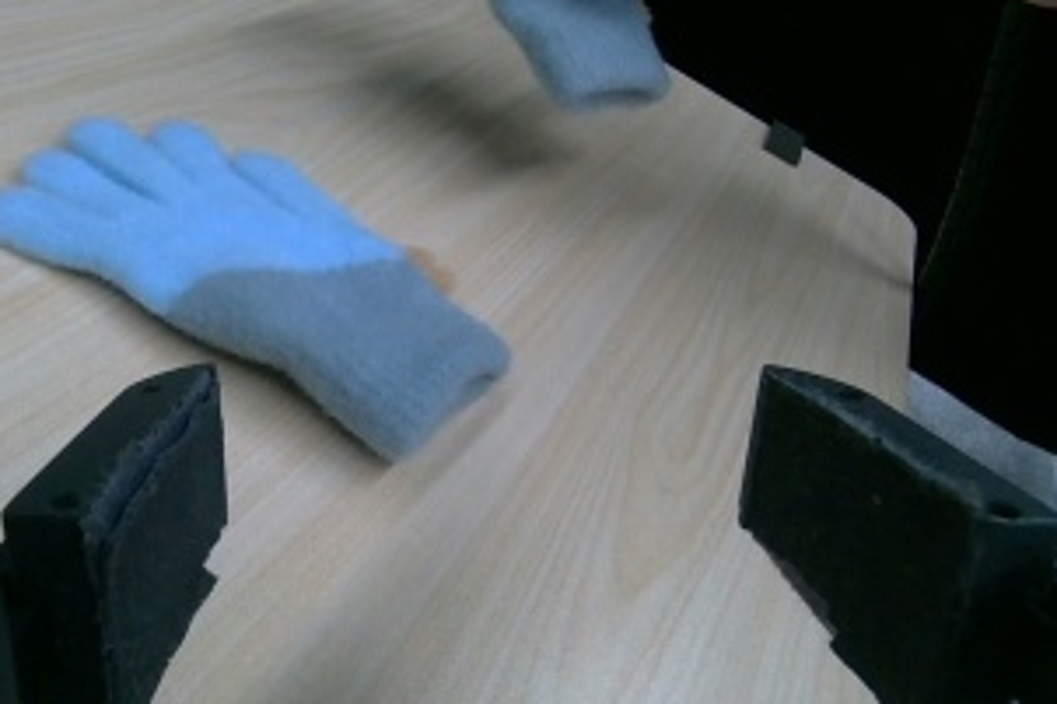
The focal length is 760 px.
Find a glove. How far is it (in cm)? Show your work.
Position in the image: (204, 229)
Endpoints: (47, 151), (483, 390)
Size in pixels = sqrt((483 - 47)**2 + (390 - 151)**2) = 497 px
True size ~ 13.3 cm
Depth = focal length * true size / size in pixels = 760 * 13.3 / 497 = 20.3 cm
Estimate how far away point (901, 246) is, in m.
0.39
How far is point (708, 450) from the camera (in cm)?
22.6
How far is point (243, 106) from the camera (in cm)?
26.2
